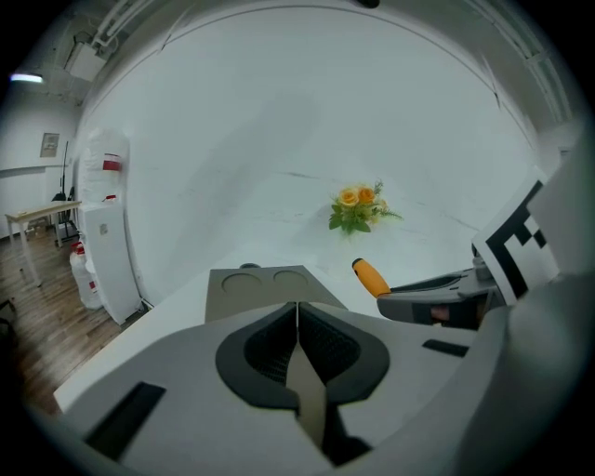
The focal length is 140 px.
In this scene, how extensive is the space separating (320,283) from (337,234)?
0.562 feet

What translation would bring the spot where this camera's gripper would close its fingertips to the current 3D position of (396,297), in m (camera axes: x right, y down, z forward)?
(0.092, 0.007, 0.008)

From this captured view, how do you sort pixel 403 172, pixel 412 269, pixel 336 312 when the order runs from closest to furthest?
pixel 336 312 < pixel 403 172 < pixel 412 269

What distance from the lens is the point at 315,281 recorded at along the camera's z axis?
31.4cm

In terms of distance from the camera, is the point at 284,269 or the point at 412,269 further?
the point at 412,269

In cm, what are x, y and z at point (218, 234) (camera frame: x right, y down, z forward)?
(-30.1, -0.8, 50.0)

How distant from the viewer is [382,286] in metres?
0.151

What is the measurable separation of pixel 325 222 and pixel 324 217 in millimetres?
19

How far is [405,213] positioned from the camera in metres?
0.420

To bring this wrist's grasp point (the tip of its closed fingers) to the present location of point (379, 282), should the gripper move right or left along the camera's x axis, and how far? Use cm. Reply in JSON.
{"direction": "right", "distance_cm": 9.4}

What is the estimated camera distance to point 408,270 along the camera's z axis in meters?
0.465

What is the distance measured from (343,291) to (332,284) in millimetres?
42

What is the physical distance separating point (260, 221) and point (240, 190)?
0.435 feet

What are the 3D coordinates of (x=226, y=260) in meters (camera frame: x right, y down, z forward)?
(-0.225, 0.076, 0.415)

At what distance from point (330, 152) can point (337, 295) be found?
1.394 ft

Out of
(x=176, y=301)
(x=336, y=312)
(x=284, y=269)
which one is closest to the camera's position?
(x=336, y=312)

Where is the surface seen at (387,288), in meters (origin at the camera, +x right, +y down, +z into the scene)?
(0.111, 0.064, 0.150)

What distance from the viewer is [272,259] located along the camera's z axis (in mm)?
486

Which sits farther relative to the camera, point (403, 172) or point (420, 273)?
point (420, 273)

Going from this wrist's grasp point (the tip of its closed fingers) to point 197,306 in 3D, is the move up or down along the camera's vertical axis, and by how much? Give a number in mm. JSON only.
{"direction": "down", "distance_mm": 79}

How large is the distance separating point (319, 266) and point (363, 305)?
0.205 metres

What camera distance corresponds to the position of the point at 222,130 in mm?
406

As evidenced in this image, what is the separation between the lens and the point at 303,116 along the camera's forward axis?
37.6 centimetres

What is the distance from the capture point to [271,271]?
322mm

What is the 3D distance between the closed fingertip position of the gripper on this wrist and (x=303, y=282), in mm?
198

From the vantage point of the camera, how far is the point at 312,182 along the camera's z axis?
16.87 inches
